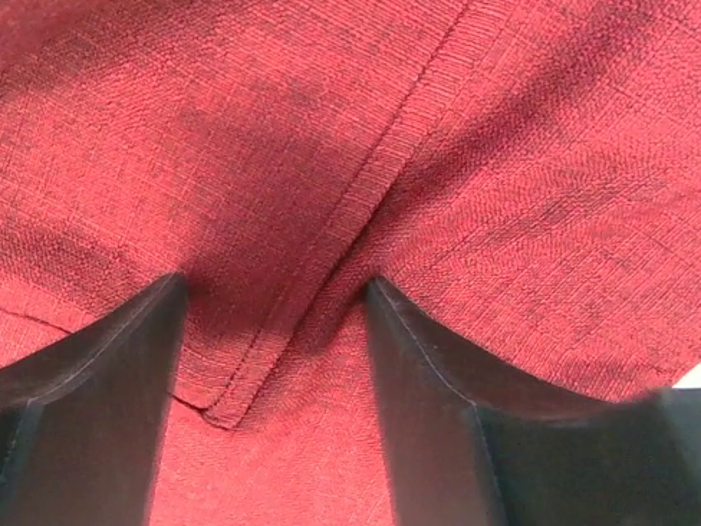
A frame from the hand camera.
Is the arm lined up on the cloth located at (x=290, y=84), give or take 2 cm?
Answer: no
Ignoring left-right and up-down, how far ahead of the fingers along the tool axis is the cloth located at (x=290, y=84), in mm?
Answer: 29
